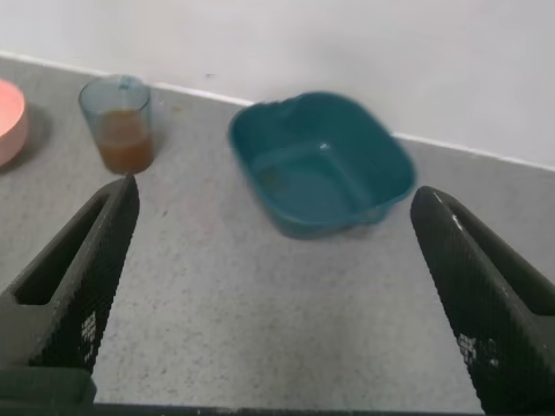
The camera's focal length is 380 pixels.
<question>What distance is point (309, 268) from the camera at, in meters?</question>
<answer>The depth is 0.463 meters.</answer>
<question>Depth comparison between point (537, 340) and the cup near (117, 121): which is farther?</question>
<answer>I think the cup near (117, 121).</answer>
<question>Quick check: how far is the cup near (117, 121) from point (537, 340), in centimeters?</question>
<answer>Close to 44.0 centimeters.</answer>
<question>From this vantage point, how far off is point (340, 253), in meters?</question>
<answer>0.484 meters.</answer>
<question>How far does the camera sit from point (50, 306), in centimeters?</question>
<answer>About 7.0 centimeters from the camera.</answer>
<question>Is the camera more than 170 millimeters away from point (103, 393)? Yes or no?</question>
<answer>Yes</answer>
